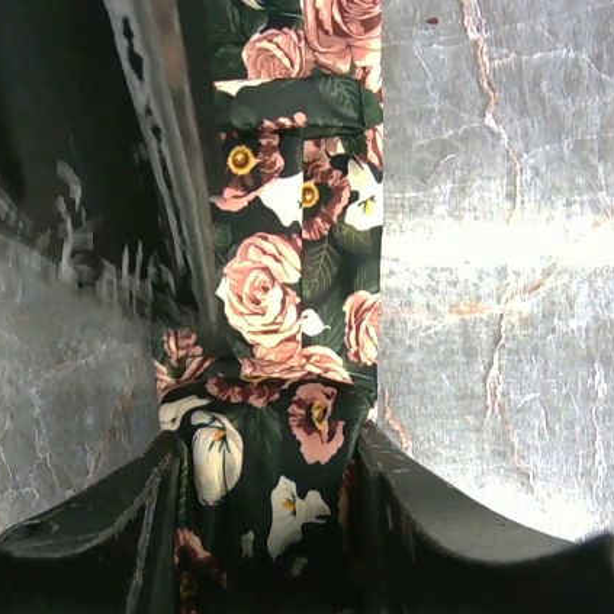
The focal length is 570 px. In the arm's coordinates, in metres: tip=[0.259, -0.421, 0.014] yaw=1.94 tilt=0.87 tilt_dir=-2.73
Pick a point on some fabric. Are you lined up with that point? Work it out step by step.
Fabric: at (267, 395)
Where the gripper would land if lowered vertically: (275, 421)
Gap right in the picture ~ 0.000 m
Gap up in the picture ~ 0.009 m
Picture right, in the arm's axes = (cos(yaw), sin(yaw)) = (cos(1.94), sin(1.94)) = (-0.361, 0.933)
Picture up, in the arm's axes = (-sin(yaw), cos(yaw)) = (-0.933, -0.361)
Move = gap right * picture right + gap up * picture up = 0.000 * (-0.361, 0.933) + 0.009 * (-0.933, -0.361) = (-0.008, -0.003) m
New position = tip + move = (0.259, -0.421) + (-0.008, -0.003) = (0.251, -0.424) m
Length of the move = sqrt((-0.008)**2 + (-0.003)**2) = 0.009 m
Lined up (within 0.02 m)? 0.009 < 0.02, so yes
